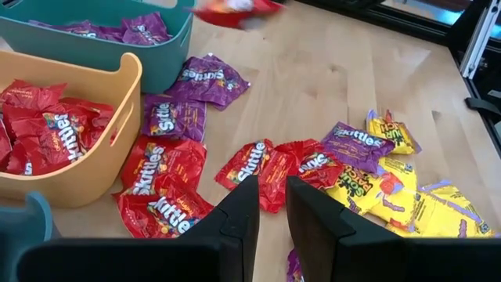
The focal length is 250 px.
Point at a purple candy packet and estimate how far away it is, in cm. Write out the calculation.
Location: (358, 148)
Edge pixels: (326, 136), (380, 157)
Size in the image = sqrt((380 - 326)**2 + (157 - 136)**2) = 58 px
True size ~ 6.7 cm
Distance = focal length * true size / size in the image = 250 * 6.7 / 58 = 28.9 cm
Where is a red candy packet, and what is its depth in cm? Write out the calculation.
Location: (166, 160)
Edge pixels: (125, 164), (201, 170)
Size in the image = sqrt((201 - 125)**2 + (170 - 164)**2) = 76 px
True size ~ 7.2 cm
Distance = focal length * true size / size in the image = 250 * 7.2 / 76 = 23.7 cm
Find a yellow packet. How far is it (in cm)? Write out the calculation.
Location: (385, 128)
Edge pixels: (368, 113), (415, 153)
Size in the image = sqrt((415 - 368)**2 + (153 - 113)**2) = 62 px
True size ~ 7.8 cm
Distance = focal length * true size / size in the image = 250 * 7.8 / 62 = 31.5 cm
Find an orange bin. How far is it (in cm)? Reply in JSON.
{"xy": [72, 186], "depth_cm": 17.9}
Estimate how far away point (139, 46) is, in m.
0.244
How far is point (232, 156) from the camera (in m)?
0.283
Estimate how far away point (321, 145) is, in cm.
29.7
